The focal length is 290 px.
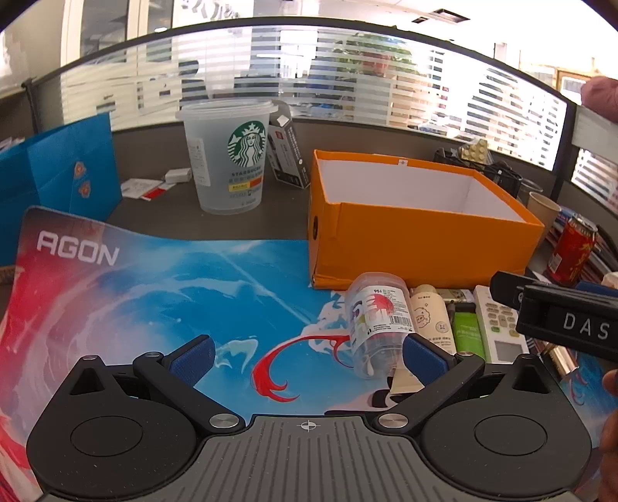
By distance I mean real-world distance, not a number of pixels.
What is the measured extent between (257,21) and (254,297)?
1.715 feet

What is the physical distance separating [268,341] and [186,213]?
0.305 m

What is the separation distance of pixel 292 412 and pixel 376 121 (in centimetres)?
54.8

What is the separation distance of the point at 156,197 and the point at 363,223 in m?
0.441

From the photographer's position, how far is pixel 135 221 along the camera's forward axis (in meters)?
0.429

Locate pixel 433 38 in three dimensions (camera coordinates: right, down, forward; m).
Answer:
(0.252, -0.464, 0.407)

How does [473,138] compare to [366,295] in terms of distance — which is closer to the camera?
[366,295]

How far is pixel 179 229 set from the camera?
411mm

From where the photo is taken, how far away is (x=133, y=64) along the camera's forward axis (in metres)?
0.432

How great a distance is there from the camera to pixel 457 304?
11.78 inches

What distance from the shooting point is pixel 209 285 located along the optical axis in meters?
0.313

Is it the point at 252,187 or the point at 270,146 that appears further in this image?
the point at 270,146

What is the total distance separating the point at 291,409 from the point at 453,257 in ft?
0.754

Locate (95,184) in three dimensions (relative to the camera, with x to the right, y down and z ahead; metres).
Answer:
(-0.377, -0.144, 0.389)

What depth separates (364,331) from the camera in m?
0.219

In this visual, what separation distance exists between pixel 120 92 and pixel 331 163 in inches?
21.09

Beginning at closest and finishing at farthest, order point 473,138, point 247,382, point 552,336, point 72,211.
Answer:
point 552,336
point 247,382
point 72,211
point 473,138

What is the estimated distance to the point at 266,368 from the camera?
23.5 centimetres

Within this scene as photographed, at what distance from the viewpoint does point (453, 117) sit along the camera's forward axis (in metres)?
0.511

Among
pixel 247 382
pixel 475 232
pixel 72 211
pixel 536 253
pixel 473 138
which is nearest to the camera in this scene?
pixel 247 382

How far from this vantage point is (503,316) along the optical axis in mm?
270

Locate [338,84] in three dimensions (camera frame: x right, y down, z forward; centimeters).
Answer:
(5.7, -36.2, 48.9)

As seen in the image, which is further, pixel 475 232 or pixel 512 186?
pixel 512 186
